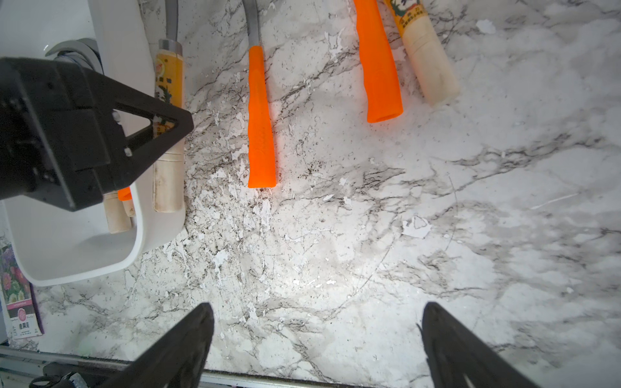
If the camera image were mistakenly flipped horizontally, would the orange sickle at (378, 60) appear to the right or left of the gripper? Left.
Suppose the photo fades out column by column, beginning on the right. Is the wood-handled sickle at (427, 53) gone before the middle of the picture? Yes.
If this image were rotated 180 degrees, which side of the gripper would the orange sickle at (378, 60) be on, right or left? Left.
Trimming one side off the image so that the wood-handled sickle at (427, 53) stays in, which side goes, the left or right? Left.
